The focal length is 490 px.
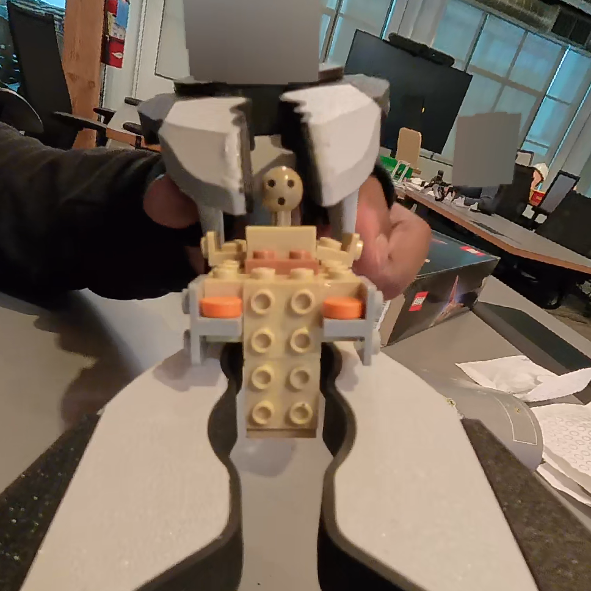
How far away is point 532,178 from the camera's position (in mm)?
4944

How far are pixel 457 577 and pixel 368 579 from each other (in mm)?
12

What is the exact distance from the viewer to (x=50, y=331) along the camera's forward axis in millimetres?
333

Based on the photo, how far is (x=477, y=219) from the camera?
3.037 m

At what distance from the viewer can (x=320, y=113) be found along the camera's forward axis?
5.98 inches

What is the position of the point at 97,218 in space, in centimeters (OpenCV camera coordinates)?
(-12.5, -4.6, 31.5)

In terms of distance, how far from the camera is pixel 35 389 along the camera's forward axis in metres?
0.273

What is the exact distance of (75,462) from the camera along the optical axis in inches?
3.10

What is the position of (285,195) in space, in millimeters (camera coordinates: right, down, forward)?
(-3, -23, 124)

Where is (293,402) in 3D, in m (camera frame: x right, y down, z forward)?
(-0.001, 0.023, 0.103)

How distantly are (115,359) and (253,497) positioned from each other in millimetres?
143

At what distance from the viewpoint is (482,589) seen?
0.061m

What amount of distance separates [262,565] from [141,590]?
167 millimetres

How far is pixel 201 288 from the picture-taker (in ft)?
0.321

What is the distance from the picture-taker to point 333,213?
0.165 metres
